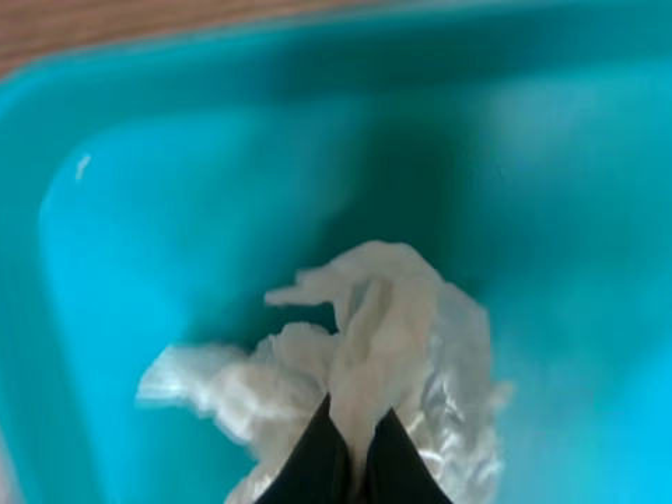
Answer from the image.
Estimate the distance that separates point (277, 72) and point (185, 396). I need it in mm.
It comes to 89 millimetres.

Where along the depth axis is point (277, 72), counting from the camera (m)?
The camera is 0.096 metres from point (277, 72).

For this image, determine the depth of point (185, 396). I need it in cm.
12.7 centimetres.

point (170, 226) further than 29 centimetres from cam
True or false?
false

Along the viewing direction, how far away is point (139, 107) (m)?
Roughly 0.106 metres.

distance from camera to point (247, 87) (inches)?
Close to 3.9 inches.

